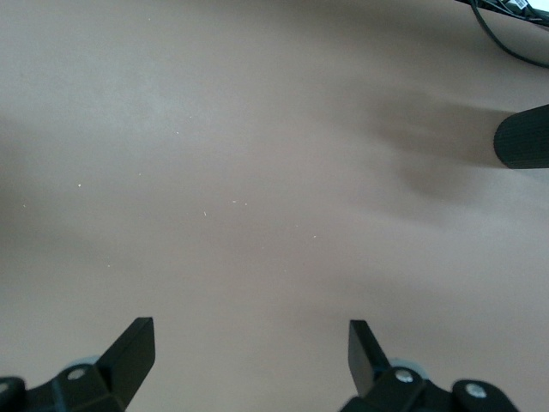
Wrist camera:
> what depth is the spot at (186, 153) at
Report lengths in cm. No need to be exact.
56
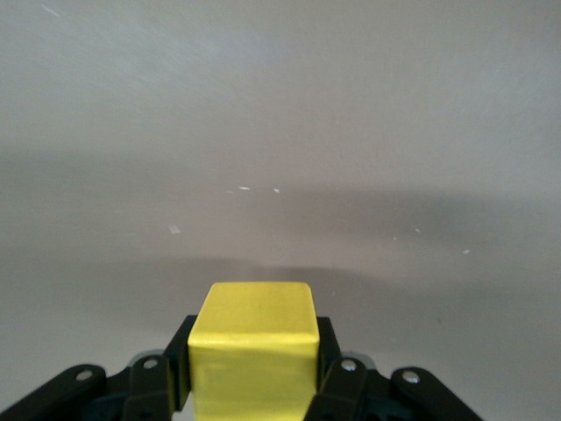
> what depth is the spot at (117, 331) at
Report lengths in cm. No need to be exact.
25
